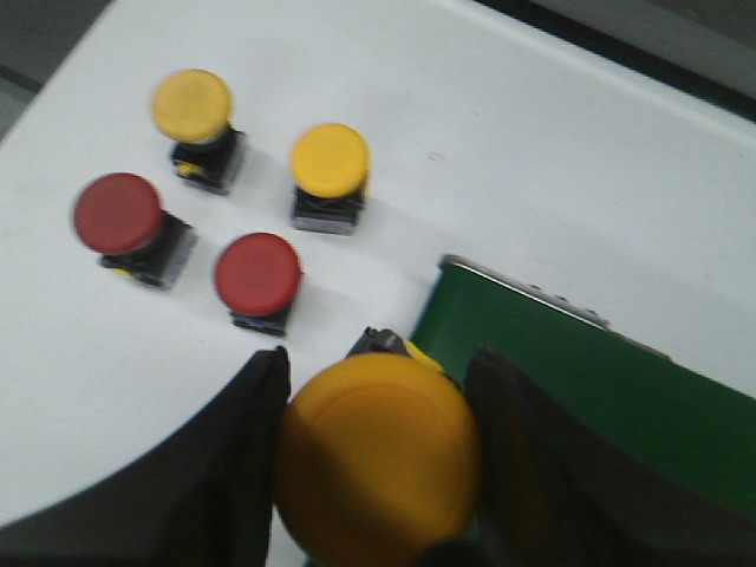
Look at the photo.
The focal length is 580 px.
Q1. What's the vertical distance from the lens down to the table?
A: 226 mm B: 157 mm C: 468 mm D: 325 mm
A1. D

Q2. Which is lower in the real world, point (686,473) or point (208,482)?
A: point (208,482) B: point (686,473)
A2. B

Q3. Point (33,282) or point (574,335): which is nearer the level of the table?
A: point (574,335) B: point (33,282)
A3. B

